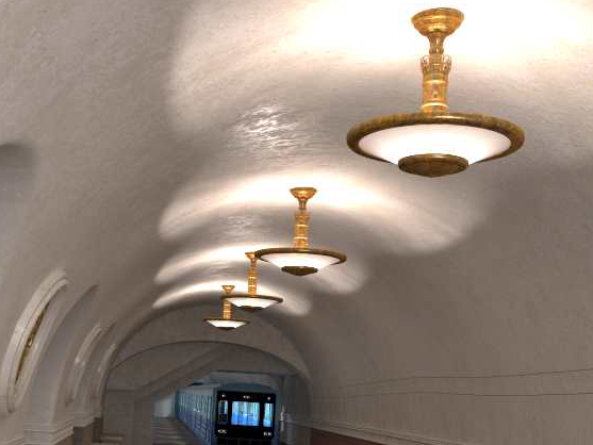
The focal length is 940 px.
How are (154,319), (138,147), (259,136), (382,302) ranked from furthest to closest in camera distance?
1. (154,319)
2. (382,302)
3. (259,136)
4. (138,147)

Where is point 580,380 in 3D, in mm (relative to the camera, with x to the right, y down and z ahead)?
(2820, 1582, 9603)

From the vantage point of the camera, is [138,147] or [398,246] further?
[398,246]

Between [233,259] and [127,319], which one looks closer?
[233,259]

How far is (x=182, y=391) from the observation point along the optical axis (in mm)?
55503

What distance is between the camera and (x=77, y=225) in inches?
267

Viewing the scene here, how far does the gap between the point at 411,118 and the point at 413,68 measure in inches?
61.1

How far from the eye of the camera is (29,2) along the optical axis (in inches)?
127

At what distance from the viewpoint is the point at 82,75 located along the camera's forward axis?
4.28m

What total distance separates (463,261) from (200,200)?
306 centimetres

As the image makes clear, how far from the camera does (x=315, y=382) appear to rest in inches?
945

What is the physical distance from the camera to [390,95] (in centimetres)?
722

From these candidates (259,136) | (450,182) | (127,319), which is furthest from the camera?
(127,319)

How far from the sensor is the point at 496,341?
37.4 ft

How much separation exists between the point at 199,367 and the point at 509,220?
18580 mm

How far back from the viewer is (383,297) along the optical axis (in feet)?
47.3

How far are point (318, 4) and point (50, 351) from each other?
7.35 m

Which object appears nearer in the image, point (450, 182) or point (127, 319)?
point (450, 182)

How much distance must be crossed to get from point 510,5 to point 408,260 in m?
6.78

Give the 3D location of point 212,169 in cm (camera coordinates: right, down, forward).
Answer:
(-77, -48, 861)

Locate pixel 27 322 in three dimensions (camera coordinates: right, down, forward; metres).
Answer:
(-1.97, 0.72, 6.75)

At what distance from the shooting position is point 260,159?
8.82 metres

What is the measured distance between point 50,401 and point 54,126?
24.9 feet
